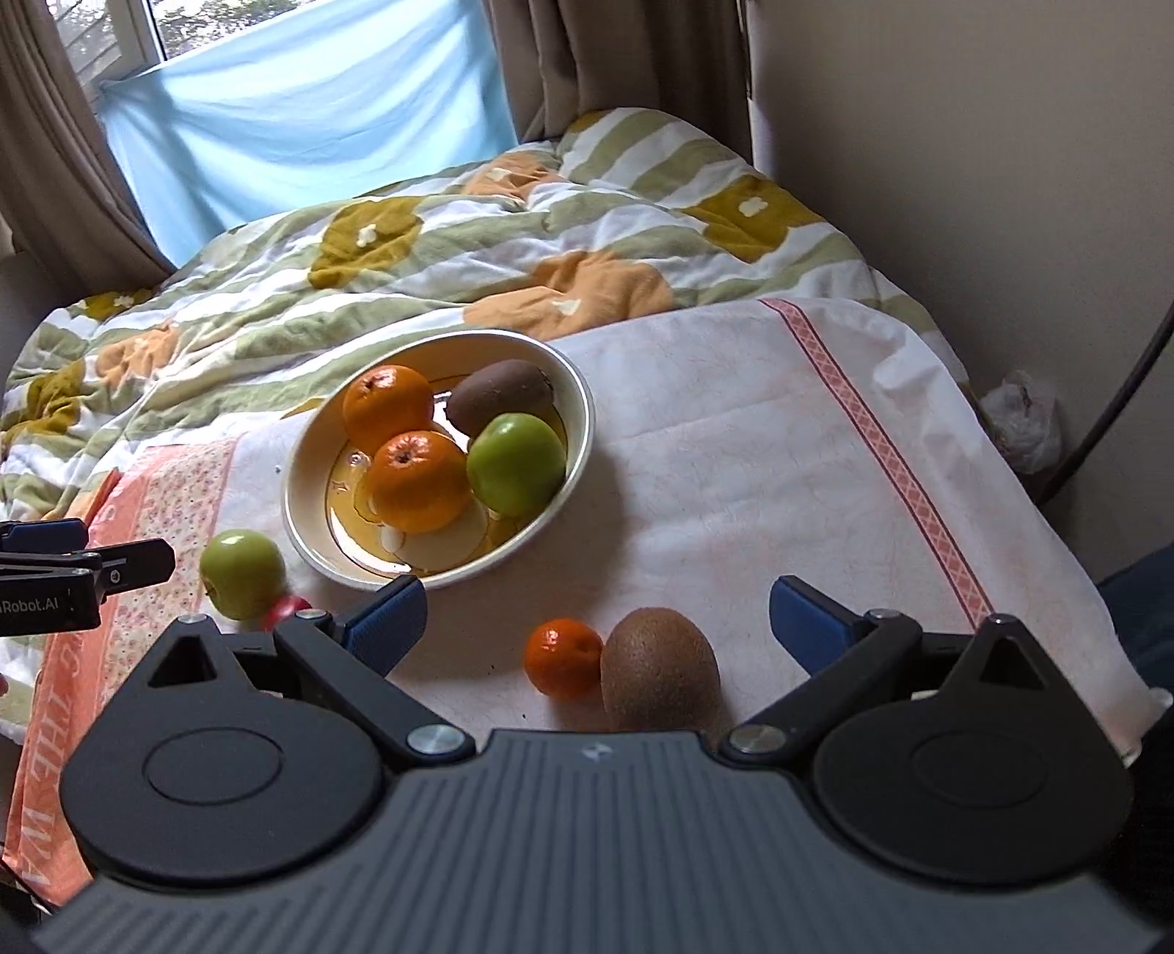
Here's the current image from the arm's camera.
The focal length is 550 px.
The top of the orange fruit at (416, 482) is 51 millimeters above the bed.
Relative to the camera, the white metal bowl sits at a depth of 374 millimeters.
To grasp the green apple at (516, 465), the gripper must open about 49 millimeters.
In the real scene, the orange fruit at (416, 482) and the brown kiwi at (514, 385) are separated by 83 millimeters, point to point.
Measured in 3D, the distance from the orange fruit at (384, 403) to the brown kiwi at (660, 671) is 218 millimeters.
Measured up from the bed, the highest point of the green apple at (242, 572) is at 50 millimeters.
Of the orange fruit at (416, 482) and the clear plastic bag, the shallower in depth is the orange fruit.
